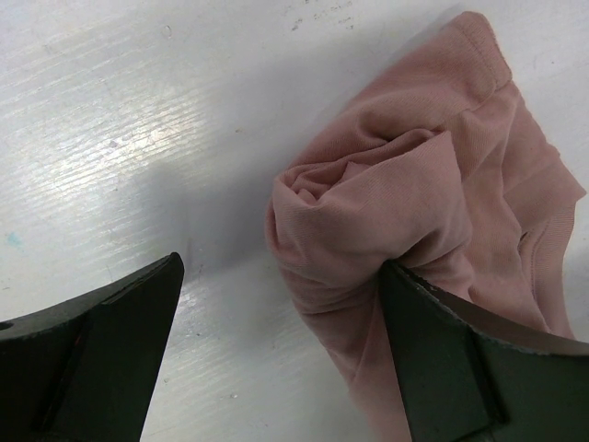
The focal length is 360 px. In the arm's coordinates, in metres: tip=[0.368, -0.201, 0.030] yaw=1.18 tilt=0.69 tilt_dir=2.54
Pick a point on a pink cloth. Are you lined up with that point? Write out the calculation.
Pink cloth: pixel (436, 175)
Going straight down, the gripper lands at: (278, 266)
Error right in the image: about 0.054 m
Error up in the image: about 0.039 m
Image right, in the arm's axes = (cos(yaw), sin(yaw)) = (cos(1.18), sin(1.18)) = (0.381, 0.925)
Image up, in the arm's axes = (-sin(yaw), cos(yaw)) = (-0.925, 0.381)
Move = error right * image right + error up * image up = 0.054 * (0.381, 0.925) + 0.039 * (-0.925, 0.381) = (-0.016, 0.065) m
New position = tip + move = (0.368, -0.201) + (-0.016, 0.065) = (0.352, -0.136) m
Length of the move = sqrt((-0.016)^2 + 0.065^2) = 0.067 m
Lined up (within 0.02 m)? 0.067 >= 0.02, so no
